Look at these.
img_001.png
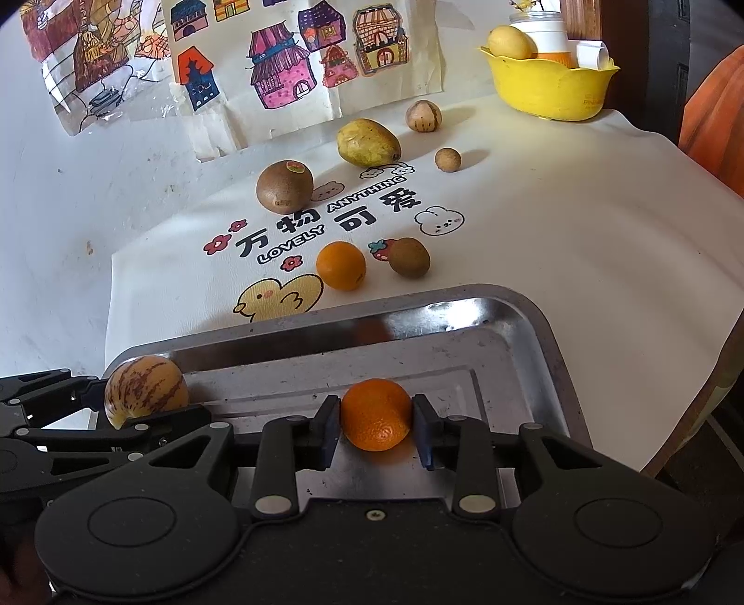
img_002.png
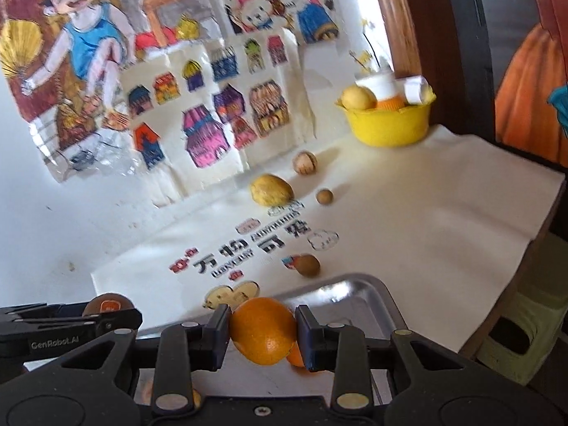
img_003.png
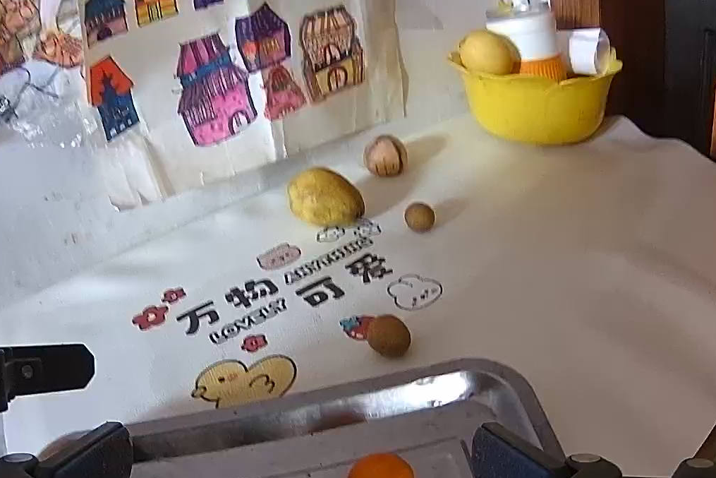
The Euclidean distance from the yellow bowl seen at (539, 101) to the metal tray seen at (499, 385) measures 36.1cm.
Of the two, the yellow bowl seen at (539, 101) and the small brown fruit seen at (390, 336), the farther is the yellow bowl.
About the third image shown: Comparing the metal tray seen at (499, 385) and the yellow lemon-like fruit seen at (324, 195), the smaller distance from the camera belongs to the metal tray.
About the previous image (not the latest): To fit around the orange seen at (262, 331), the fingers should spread 2.9cm.
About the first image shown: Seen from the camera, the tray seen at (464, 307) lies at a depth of 19.0cm.
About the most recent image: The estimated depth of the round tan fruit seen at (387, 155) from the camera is 54.3cm.
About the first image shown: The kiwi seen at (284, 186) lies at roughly 29.7cm from the camera.
